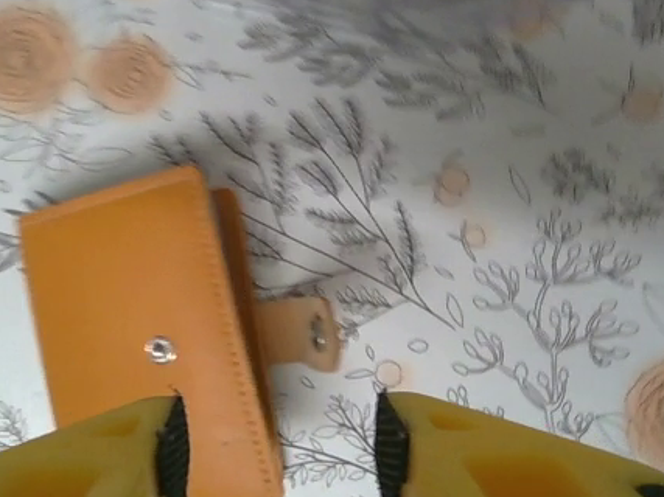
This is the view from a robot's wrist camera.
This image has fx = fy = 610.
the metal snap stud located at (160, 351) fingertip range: 3.8 inches.
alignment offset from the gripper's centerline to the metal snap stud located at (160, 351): 1.4 inches left and 1.9 inches down.
